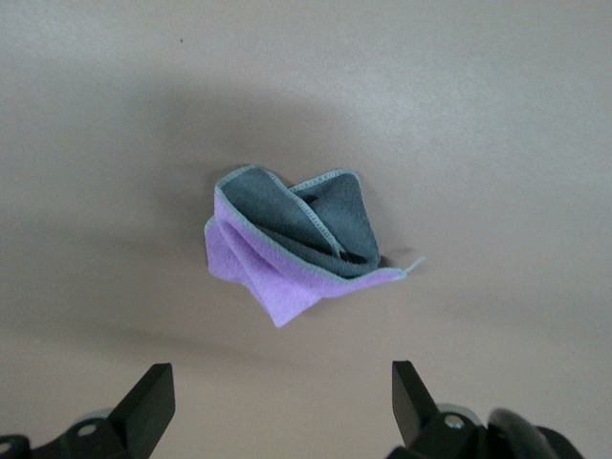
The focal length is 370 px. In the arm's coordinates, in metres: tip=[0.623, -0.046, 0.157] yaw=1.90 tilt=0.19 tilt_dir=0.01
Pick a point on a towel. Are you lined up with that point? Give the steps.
Towel: at (300, 246)
Spot straight below the gripper: (299, 278)
Gap right in the picture ≈ 0.000 m
Gap up in the picture ≈ 0.019 m
Picture right, in the arm's axes = (cos(yaw), sin(yaw)) = (cos(1.90), sin(1.90)) = (-0.323, 0.946)
Picture up, in the arm's axes = (-sin(yaw), cos(yaw)) = (-0.946, -0.323)
Move = gap right × picture right + gap up × picture up = 0.000 × (-0.323, 0.946) + 0.019 × (-0.946, -0.323) = (-0.018, -0.006) m
New position = tip + move = (0.623, -0.046) + (-0.018, -0.006) = (0.605, -0.052) m
Length of the move = √((-0.018)² + (-0.006)²) = 0.019 m
Lined up (within 0.02 m)? 0.019 < 0.02, so yes
